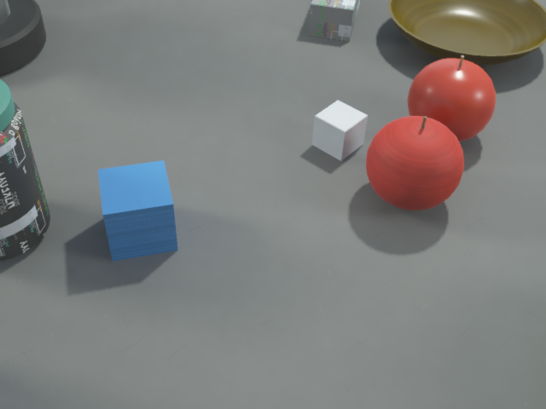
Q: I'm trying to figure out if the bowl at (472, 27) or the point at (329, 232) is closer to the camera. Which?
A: point at (329, 232)
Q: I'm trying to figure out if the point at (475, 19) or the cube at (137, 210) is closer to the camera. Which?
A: cube at (137, 210)
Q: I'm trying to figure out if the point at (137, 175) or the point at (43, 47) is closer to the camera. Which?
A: point at (137, 175)
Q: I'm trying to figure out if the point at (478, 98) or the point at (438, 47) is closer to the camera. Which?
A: point at (478, 98)
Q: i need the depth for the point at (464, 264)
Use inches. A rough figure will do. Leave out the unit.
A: 19
